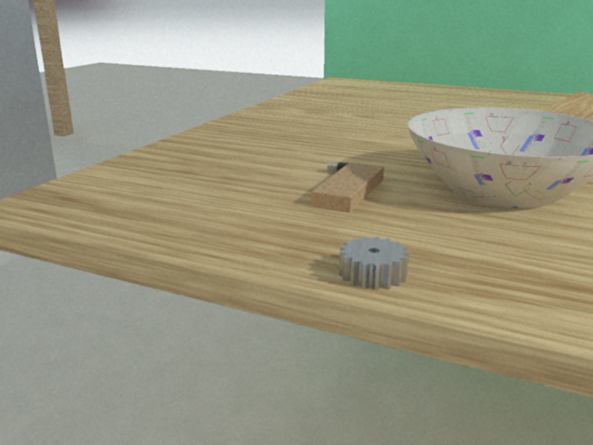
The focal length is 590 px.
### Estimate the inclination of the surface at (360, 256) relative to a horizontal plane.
0°

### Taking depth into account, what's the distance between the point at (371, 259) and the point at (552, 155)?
0.352 m

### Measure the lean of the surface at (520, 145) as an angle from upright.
40°

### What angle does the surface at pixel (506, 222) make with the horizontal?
0°

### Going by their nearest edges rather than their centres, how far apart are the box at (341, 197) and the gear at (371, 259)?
0.103 m

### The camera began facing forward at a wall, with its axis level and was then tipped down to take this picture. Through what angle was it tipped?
22°

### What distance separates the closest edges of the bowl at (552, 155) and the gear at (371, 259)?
0.134 m

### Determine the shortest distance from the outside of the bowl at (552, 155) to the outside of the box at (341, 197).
0.044 m

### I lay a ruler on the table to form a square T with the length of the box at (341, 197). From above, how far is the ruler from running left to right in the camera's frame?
24°

